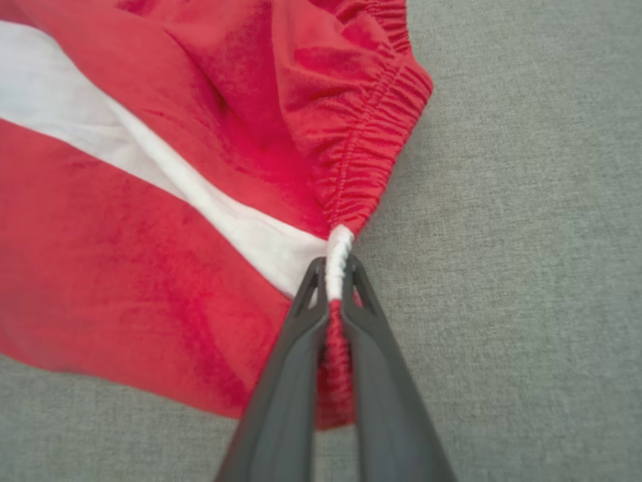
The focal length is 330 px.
Work out which of the gathered cloth located at (116, 201) and the surface at (348, 452) is closer to the camera.
surface at (348, 452)

i need the depth for the surface at (310, 343)
Use millimeters. Just the number.
71

Going by depth from the camera, is the surface at (99, 136) the nearer one relative to the surface at (215, 378)?
Nope.

